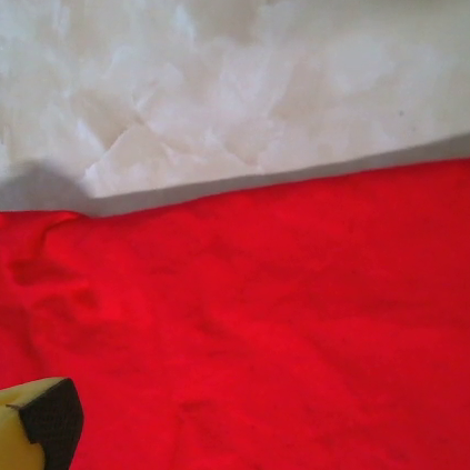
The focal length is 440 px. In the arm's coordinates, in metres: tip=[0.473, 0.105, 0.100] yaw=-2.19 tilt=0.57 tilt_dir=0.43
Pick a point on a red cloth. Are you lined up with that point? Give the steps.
Red cloth: at (325, 336)
Where the gripper would land: (398, 295)
Error right in the image ≈ -0.030 m
Error up in the image ≈ -0.021 m
Image right, in the arm's axes = (cos(yaw), sin(yaw)) = (cos(-2.19), sin(-2.19)) = (-0.580, -0.814)
Image up, in the arm's axes = (-sin(yaw), cos(yaw)) = (0.814, -0.580)
Move = error right * image right + error up * image up = -0.030 * (-0.580, -0.814) + (-0.021) * (0.814, -0.580) = (0.000, 0.037) m
Goal = tip + move = (0.473, 0.105) + (0.000, 0.037) = (0.473, 0.142) m
Distance to move = sqrt(0.000^2 + 0.037^2) = 0.037 m
Lined up (within 0.02 m)? 0.037 >= 0.02, so no
